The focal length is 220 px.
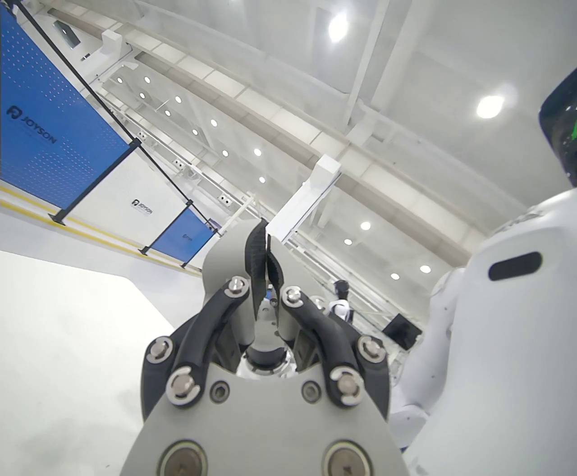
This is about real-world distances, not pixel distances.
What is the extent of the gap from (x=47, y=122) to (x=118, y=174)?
0.81m

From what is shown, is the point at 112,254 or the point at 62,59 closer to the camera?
the point at 62,59

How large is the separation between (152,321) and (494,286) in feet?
2.39

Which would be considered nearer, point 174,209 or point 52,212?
point 52,212

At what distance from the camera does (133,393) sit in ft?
1.17

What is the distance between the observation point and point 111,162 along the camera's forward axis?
2.16m

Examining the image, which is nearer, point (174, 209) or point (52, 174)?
point (52, 174)

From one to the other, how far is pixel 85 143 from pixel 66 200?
24.20 inches

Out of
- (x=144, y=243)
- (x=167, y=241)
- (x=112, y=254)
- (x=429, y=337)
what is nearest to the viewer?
(x=429, y=337)

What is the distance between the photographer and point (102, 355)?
37.3cm

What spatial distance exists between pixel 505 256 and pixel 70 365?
61.6 cm

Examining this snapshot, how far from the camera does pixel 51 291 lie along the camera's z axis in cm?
39.6

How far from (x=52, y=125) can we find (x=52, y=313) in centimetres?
208.0

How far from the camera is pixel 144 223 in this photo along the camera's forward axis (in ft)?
10.14

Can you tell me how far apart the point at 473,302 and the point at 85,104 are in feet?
8.47

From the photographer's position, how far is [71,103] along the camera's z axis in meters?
1.57

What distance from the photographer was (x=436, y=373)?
0.38 metres

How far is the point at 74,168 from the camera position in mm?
1886

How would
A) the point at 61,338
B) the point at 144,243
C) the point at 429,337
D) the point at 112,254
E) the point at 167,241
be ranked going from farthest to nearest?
the point at 167,241, the point at 144,243, the point at 112,254, the point at 429,337, the point at 61,338

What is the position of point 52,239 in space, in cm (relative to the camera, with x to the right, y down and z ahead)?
(-185.1, -1.1, 170.2)

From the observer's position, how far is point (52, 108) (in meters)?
1.48

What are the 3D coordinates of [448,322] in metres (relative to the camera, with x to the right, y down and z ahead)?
(0.328, 0.153, 0.384)

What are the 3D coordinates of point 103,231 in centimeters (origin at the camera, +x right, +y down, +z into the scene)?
(-210.5, -11.8, 260.9)
